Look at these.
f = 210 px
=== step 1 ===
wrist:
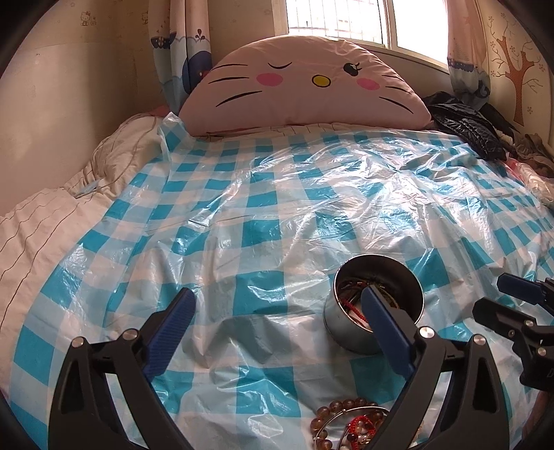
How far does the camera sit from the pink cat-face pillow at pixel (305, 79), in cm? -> approx. 65.1 cm
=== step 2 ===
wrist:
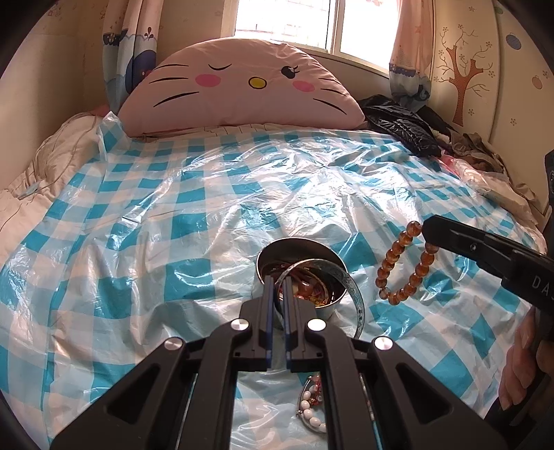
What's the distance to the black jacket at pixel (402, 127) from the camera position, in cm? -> approx. 79.9 cm
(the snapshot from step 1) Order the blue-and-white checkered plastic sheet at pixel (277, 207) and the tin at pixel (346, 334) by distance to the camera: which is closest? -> the tin
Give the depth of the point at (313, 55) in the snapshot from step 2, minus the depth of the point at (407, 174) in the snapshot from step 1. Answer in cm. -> 39.3 cm
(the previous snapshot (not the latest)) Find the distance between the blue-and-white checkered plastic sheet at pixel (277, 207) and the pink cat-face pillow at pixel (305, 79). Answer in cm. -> approx. 61.6 cm
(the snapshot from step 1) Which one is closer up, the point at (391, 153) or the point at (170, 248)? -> the point at (170, 248)
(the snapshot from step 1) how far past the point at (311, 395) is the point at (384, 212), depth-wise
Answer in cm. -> approx. 18.3 cm
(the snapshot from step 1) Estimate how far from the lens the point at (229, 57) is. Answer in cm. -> approx. 63.3 cm
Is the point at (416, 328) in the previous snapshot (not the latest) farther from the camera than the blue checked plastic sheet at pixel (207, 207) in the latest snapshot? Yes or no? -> no
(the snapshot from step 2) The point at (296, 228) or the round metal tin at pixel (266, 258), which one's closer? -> the round metal tin at pixel (266, 258)
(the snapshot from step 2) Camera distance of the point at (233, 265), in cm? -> approx. 25.1 cm
